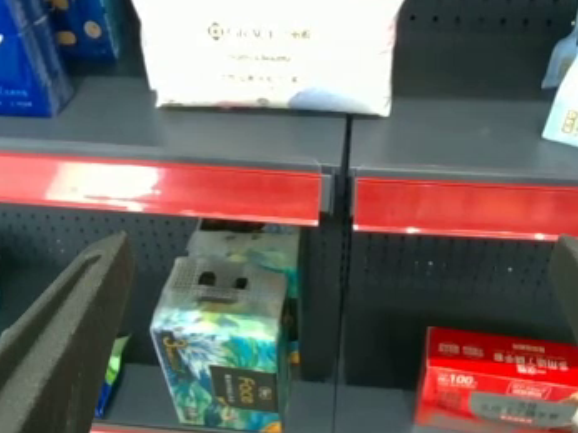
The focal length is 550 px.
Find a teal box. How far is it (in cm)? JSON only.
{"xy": [217, 332], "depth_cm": 55.8}
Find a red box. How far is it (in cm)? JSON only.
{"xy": [507, 385], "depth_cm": 62.6}
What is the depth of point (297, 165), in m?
0.40
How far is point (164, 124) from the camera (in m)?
0.45
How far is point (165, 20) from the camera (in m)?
0.42
